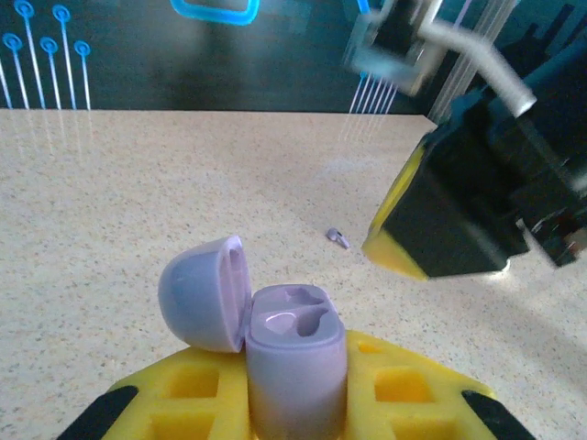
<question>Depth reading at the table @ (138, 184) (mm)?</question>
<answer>423mm</answer>
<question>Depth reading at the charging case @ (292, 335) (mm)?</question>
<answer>67mm</answer>
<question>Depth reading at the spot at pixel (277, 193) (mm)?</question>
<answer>483mm</answer>
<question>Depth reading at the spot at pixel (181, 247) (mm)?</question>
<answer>367mm</answer>
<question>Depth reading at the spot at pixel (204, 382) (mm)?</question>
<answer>69mm</answer>
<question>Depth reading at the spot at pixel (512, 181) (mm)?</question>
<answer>142mm</answer>
